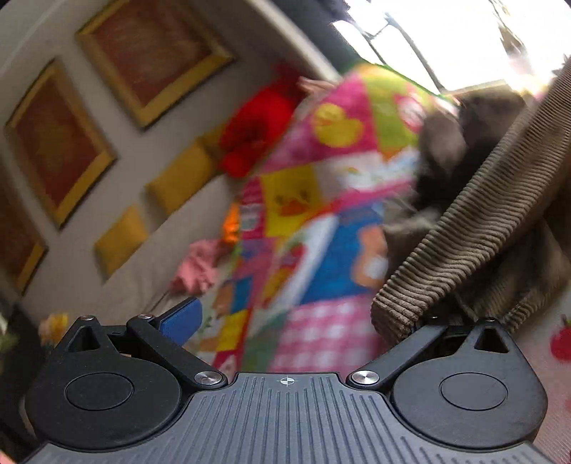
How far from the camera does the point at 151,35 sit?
3.760 ft

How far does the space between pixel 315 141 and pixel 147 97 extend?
120.5 centimetres

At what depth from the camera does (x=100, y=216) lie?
136.5cm

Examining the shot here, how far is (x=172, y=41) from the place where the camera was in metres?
1.178

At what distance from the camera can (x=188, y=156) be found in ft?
4.281

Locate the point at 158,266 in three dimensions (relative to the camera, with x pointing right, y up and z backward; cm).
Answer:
(-65.8, -15.7, -125.8)

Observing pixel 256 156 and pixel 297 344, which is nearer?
pixel 297 344

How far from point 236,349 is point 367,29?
349.5 centimetres

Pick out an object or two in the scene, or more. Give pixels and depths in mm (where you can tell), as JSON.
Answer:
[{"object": "play mat", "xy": [314, 200], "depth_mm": 714}, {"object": "brown corduroy garment", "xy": [475, 232]}]

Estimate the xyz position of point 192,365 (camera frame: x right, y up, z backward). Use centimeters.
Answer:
(-2.6, -3.6, -6.6)

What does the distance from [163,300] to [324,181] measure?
86.0cm

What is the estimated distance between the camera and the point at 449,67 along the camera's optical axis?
193.0 cm

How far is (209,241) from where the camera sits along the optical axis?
3.236 feet

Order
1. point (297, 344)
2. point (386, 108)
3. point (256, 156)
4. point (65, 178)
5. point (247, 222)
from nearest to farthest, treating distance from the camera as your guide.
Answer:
point (297, 344) < point (386, 108) < point (247, 222) < point (256, 156) < point (65, 178)

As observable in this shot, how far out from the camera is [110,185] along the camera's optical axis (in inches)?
52.67

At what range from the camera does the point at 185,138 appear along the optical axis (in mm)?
1338

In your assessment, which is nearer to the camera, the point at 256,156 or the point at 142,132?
the point at 256,156

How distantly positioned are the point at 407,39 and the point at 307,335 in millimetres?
3119
